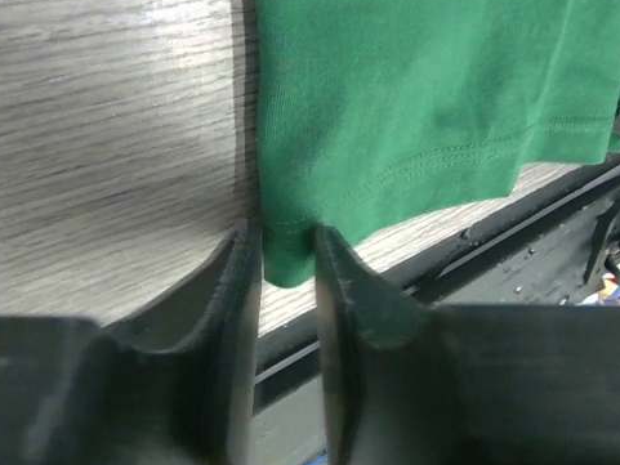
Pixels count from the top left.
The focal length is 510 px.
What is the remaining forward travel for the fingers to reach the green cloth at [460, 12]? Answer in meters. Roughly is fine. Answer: roughly 0.06m
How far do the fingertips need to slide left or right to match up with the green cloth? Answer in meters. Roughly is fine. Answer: 0.05m right
